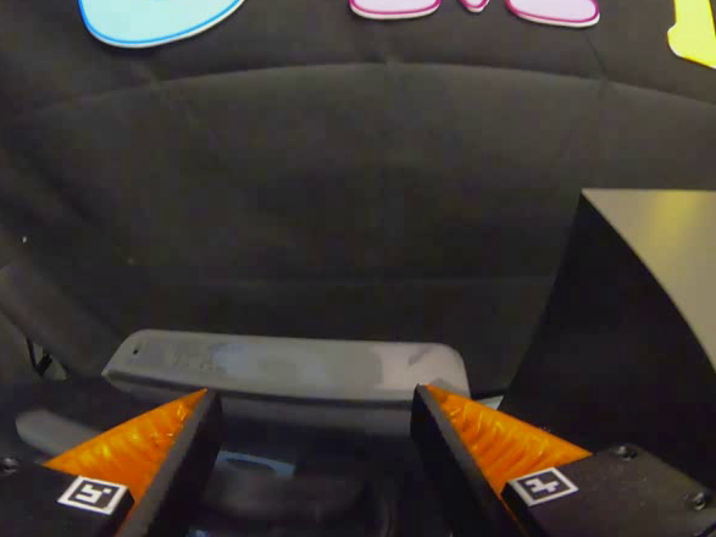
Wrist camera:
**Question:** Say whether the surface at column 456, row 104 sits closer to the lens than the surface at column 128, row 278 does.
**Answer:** yes

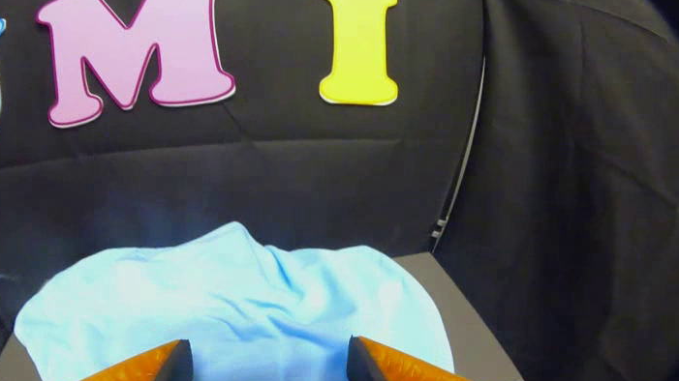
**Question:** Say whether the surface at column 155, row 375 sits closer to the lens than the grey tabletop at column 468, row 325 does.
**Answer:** yes

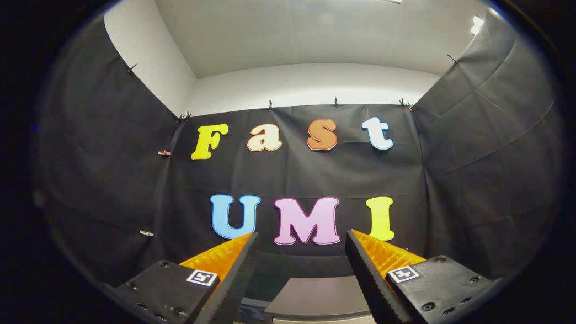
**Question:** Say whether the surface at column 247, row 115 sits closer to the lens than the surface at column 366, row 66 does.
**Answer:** yes

